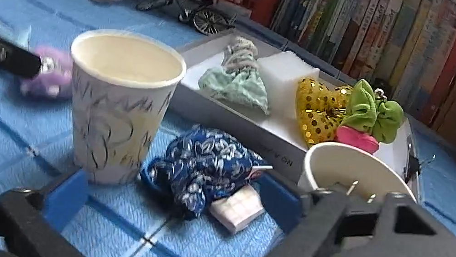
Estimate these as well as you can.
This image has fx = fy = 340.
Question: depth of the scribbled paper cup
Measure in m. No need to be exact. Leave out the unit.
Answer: 0.19

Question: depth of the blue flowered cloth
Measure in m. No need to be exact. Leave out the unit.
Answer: 0.24

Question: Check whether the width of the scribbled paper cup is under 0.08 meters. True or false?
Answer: true

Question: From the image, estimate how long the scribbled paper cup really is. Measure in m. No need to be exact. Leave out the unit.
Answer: 0.11

